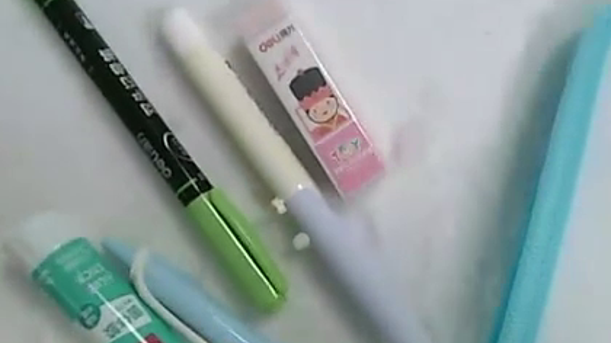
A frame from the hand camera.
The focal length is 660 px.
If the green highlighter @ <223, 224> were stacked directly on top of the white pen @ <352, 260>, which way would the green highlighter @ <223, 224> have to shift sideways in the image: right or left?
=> right
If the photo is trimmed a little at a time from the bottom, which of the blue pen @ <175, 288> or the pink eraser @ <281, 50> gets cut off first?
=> the blue pen
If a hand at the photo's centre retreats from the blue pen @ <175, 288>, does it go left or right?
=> right
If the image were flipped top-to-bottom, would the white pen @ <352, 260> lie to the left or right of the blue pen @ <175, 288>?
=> right
